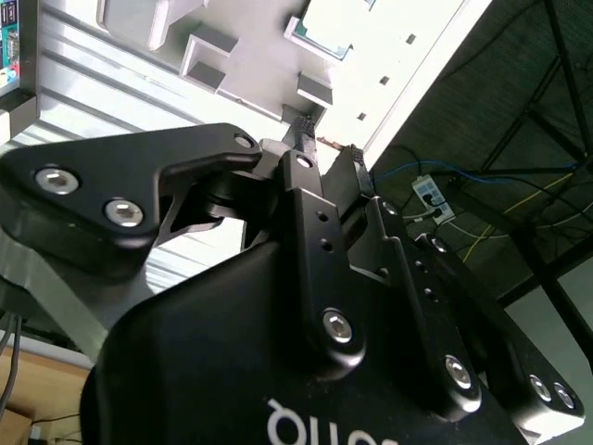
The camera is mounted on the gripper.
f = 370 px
(1) Which has the larger depth value, point (458, 303) or point (508, 82)?
Solution: point (508, 82)
(2) From the camera's point of view, is point (548, 211) or point (551, 70) farther away?
Solution: point (548, 211)
(3) which of point (437, 360) and point (292, 158) does the camera see from farther away
Solution: point (292, 158)
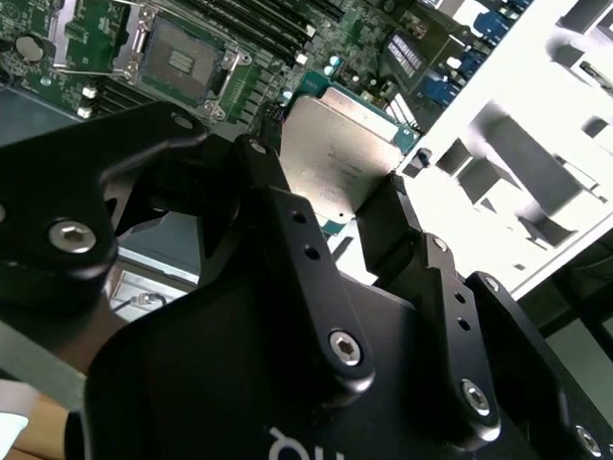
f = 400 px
(4) Which has the larger depth value, point (456, 187) or point (150, 344)?
Solution: point (456, 187)
(5) From the camera's point of view, is point (534, 88) or point (152, 265) farther away?
Solution: point (534, 88)
(6) which of point (159, 154) and point (373, 205) does the camera see from farther away
Solution: point (373, 205)
